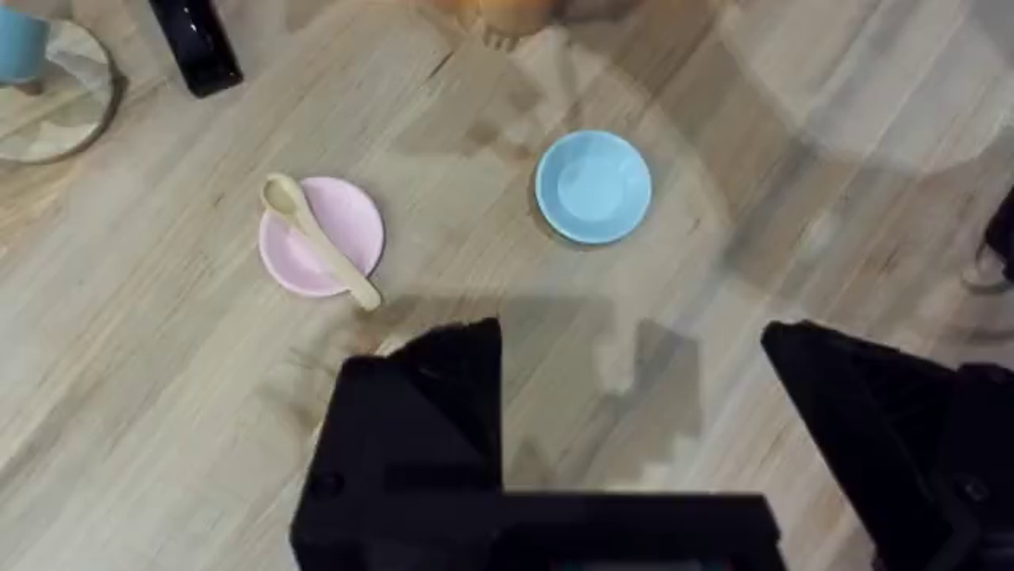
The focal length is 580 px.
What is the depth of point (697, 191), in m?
0.407
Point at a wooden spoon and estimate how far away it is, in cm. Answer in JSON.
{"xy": [282, 197], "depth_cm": 37.3}
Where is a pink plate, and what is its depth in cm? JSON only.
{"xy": [346, 213], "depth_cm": 38.2}
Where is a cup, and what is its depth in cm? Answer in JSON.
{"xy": [22, 57], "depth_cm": 29.9}
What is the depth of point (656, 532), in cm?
9.0
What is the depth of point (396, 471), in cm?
11.0
